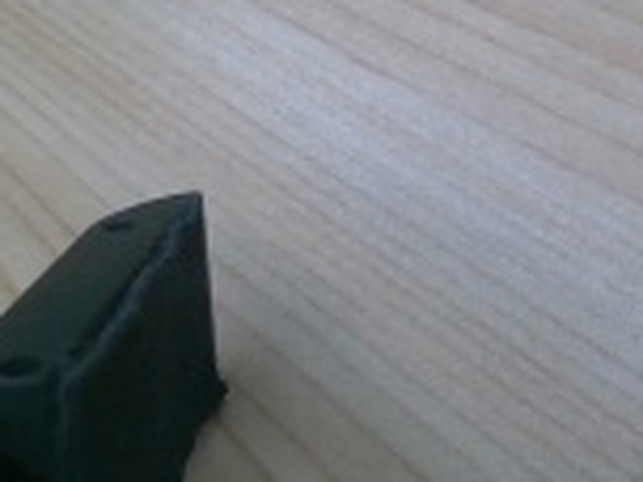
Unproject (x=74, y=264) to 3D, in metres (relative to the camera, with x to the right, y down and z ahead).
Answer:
(-0.020, 0.002, 0.078)

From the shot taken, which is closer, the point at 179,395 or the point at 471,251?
the point at 179,395

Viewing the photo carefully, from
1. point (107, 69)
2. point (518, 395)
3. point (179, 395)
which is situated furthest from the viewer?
point (107, 69)

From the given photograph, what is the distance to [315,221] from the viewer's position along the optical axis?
117mm

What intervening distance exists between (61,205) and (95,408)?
0.062 metres

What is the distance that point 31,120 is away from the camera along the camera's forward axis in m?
0.129

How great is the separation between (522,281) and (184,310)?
0.045 metres

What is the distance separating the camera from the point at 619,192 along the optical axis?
0.374 ft

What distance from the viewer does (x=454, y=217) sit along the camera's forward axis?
115 mm

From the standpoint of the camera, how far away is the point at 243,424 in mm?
107

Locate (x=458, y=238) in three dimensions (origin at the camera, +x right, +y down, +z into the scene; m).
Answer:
(0.018, 0.000, 0.114)

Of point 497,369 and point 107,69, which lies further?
point 107,69

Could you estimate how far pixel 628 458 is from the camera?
10.0cm

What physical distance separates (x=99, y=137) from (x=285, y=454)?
0.164ft

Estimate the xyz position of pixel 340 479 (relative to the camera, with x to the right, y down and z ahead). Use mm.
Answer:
(3, 26, 103)

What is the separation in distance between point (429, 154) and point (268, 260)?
0.082 feet

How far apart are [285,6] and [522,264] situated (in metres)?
0.052

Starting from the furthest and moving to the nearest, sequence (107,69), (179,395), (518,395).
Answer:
(107,69) > (518,395) > (179,395)

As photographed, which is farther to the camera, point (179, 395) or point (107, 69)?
point (107, 69)

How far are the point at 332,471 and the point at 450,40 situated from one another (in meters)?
0.061

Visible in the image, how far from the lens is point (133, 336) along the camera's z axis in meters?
0.072

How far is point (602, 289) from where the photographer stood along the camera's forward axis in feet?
0.357

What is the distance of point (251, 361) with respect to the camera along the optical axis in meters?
0.111
